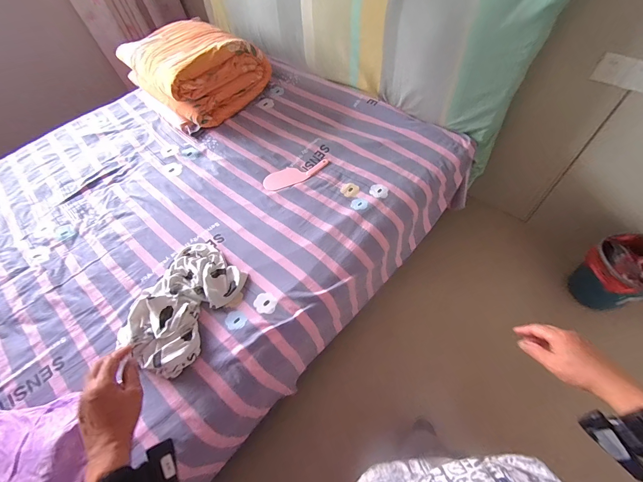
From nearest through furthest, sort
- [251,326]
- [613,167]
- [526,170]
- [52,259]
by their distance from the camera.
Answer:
[251,326] < [52,259] < [613,167] < [526,170]

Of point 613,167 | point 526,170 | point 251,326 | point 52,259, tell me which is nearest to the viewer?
point 251,326

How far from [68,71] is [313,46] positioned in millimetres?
1802

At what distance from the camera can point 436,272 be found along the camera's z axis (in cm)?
187.5

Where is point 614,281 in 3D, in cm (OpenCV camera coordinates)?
(107.1, 14.8, 109.3)

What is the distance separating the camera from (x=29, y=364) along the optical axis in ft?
2.851

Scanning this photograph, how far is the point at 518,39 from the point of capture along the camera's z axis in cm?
90.9

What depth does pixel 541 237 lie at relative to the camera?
62.69 inches

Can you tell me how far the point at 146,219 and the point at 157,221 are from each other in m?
0.047

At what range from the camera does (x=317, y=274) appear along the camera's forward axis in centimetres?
96.1

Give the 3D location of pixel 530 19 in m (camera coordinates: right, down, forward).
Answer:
(0.597, -0.634, 0.857)

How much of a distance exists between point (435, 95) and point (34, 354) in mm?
1603

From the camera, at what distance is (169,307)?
0.889m

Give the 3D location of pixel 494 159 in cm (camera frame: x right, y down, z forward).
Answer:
(88.5, -41.8, 153.3)

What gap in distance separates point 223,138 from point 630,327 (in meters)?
2.091

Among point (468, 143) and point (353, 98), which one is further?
point (353, 98)

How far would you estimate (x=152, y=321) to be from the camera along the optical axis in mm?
868

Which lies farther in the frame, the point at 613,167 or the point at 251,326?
the point at 613,167

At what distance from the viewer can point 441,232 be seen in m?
1.827

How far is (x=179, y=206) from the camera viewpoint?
1161mm

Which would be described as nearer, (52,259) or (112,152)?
(52,259)

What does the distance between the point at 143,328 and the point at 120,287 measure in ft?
0.738

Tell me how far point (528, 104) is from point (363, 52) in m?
0.754
